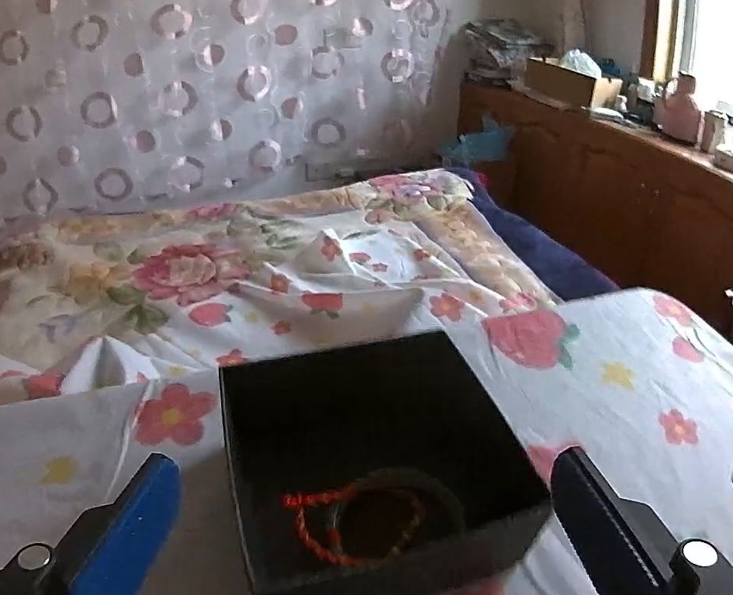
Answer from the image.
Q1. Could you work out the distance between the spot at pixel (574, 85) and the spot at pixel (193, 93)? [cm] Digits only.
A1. 144.5

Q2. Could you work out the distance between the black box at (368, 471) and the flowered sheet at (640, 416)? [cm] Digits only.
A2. 19.3

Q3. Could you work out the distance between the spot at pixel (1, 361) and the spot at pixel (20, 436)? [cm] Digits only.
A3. 54.7

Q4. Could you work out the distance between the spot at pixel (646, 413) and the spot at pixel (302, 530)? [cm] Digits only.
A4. 24.2

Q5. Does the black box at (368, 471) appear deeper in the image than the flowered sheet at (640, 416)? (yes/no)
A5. No.

